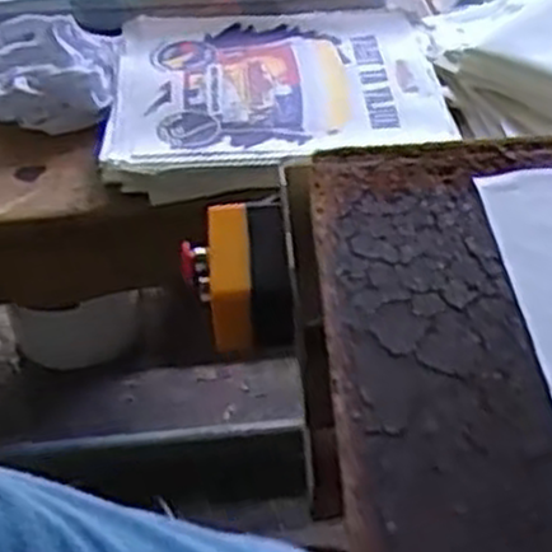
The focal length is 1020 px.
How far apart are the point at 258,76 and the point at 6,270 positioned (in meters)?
0.381

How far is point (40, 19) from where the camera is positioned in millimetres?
1362

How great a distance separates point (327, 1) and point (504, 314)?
790 millimetres

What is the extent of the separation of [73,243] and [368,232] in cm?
48.2

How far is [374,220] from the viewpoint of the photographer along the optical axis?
2.621 feet

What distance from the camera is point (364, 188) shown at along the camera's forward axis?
0.831 meters

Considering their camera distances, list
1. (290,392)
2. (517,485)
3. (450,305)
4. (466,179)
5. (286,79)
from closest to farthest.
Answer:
1. (517,485)
2. (450,305)
3. (466,179)
4. (286,79)
5. (290,392)

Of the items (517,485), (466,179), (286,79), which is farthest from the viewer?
(286,79)

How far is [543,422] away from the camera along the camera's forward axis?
2.126ft

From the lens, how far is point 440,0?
5.236 ft

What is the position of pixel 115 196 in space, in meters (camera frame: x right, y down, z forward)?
(-0.176, -0.088, 1.139)

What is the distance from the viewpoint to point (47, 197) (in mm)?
1151

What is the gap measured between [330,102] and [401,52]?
14.8cm

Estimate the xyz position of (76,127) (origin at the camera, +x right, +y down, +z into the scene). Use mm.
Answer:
(-242, -182, 1264)

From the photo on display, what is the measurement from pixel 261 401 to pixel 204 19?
0.842 meters

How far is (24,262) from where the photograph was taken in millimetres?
1187

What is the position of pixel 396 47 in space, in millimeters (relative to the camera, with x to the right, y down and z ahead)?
(155, -295, 1298)

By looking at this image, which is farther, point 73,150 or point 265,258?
point 73,150

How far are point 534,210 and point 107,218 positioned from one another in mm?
515

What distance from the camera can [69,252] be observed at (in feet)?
3.853

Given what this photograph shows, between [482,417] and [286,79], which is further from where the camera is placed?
[286,79]

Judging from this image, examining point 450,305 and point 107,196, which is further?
point 107,196

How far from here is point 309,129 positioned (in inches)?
46.28
